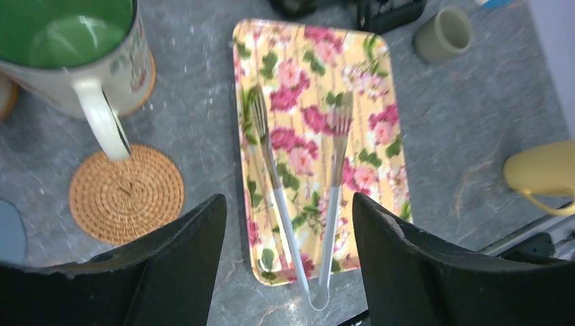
- Would the green-lined mug at [83, 50] need a longer hook than the small beige cup at [451, 20] to pull it in to the camera?
= no
- Which gripper side, left or right, should face the small beige cup at [451, 20] for a sideways push, as the camera sees it?
= right
- Relative to the gripper, which way, left or right in the camera view, is the small beige cup at [451, 20]'s sideways misalignment?
= right
